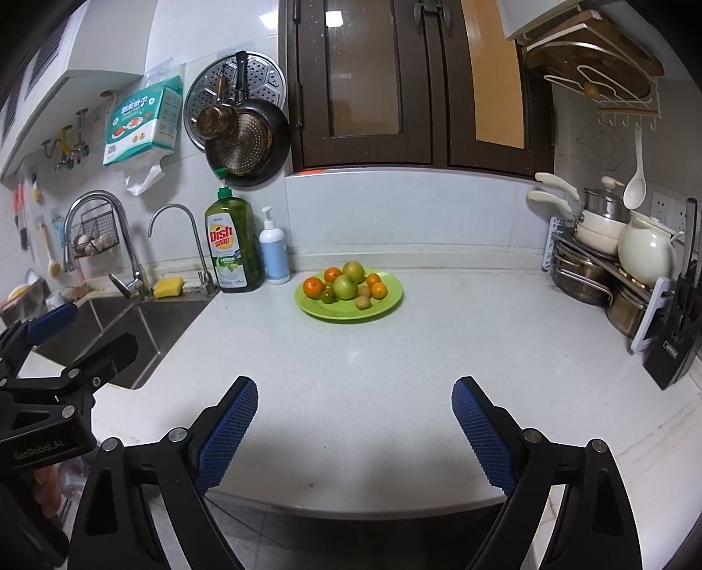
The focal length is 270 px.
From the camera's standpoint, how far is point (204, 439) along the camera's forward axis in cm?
6.8

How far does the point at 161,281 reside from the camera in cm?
67.4

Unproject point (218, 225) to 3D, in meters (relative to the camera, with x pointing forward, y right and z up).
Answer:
(0.529, -0.302, 0.168)

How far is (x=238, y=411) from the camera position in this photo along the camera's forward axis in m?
0.090

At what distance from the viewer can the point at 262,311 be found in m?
0.541

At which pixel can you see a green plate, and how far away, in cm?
(386,303), 51.6 cm

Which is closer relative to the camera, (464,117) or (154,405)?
(154,405)

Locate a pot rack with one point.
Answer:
[614, 272]

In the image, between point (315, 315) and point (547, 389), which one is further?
point (315, 315)

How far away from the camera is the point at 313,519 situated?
0.208m

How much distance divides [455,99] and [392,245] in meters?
0.446

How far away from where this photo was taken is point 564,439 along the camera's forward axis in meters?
0.230

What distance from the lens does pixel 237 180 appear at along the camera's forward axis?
57.6 cm

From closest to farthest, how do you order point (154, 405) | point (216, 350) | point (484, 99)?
1. point (154, 405)
2. point (216, 350)
3. point (484, 99)

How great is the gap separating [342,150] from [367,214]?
189mm

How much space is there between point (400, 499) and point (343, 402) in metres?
0.149

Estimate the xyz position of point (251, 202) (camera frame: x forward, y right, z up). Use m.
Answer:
(0.630, -0.266, 0.255)

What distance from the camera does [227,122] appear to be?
0.455m

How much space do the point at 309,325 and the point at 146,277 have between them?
609 millimetres
